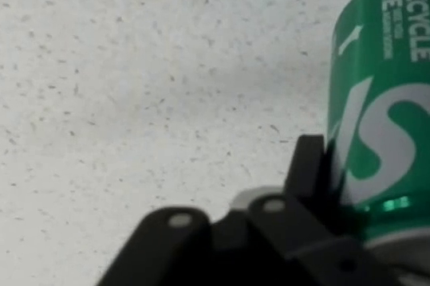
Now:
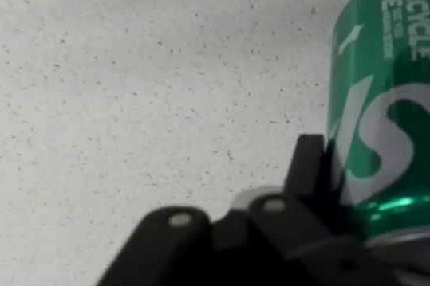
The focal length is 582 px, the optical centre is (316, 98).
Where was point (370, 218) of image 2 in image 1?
moved
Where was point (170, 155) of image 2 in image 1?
[307, 93]
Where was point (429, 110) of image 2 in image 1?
moved
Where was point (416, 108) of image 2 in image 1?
moved
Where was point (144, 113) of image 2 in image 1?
[259, 25]
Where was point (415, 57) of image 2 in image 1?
moved
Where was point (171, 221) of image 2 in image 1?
on the gripper
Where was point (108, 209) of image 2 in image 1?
[214, 180]
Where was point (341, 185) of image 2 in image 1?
on the gripper
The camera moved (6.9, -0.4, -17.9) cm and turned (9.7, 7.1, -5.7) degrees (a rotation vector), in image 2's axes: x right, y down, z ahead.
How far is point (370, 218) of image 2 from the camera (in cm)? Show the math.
Same point in image 1: it moved, so can't triangulate
Depth by eye ≈ 12.8 cm
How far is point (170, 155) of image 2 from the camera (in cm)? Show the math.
Same point in image 1: (307, 93)
Lens distortion: small
With the camera's turn undone = (307, 93) rotated by (-9.7, -7.1, 5.7) degrees = (229, 188)
Parallax in x = 229 − 170 = 59 px
Pixels from centre = 229 − 316 = -87 px
Depth = (focal length × move right − pixels from centre × move ahead) ÷ parallax = (582 × 6.9 − (-87) × (-17.9)) ÷ 59 = (4015.8 − 1557.3) ÷ 59 = 2458.5 ÷ 59 = 41.7 cm
